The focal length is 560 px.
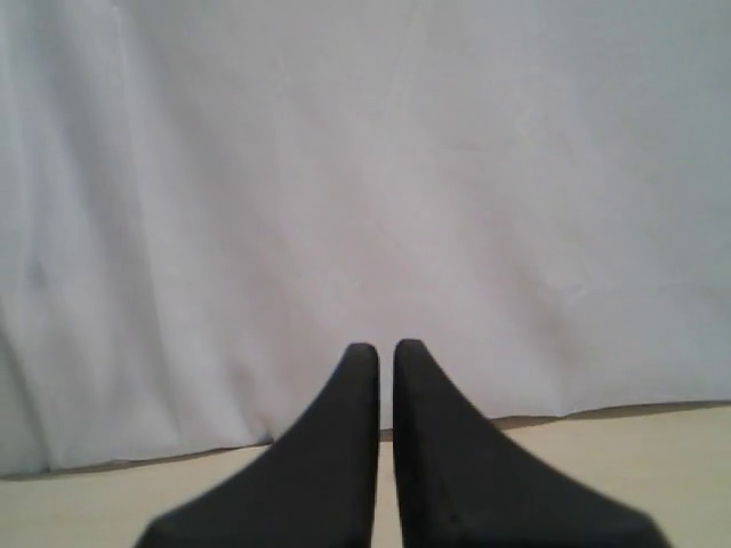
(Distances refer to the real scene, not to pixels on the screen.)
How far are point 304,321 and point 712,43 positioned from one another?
53.2cm

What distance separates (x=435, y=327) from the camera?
2.261 feet

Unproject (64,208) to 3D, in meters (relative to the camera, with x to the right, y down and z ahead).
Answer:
(-0.368, -0.053, 0.697)

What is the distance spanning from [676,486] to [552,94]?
16.07 inches

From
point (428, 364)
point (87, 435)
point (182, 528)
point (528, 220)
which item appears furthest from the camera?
point (87, 435)

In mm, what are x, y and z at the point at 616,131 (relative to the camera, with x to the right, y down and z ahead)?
(265, -126, 597)

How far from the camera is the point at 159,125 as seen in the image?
657mm

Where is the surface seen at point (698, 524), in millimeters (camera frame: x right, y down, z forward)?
(293, 240, 497)

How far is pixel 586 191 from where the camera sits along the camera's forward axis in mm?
619

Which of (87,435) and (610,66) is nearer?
(610,66)

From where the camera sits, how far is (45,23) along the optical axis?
0.64 meters

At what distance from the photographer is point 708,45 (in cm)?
56.2

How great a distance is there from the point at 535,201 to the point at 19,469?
0.80 meters

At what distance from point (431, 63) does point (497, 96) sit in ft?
0.26

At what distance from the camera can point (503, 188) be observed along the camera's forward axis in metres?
0.63

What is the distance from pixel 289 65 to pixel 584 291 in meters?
0.42

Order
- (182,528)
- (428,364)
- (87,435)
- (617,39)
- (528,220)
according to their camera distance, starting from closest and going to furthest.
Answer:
(182,528) → (428,364) → (617,39) → (528,220) → (87,435)

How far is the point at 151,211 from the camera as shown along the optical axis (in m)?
0.69

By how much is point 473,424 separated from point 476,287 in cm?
59.9

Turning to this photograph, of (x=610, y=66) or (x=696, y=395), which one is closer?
(x=610, y=66)

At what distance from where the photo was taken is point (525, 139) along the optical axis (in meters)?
0.61

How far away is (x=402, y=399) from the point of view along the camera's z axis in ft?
0.31

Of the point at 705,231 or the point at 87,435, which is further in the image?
the point at 87,435
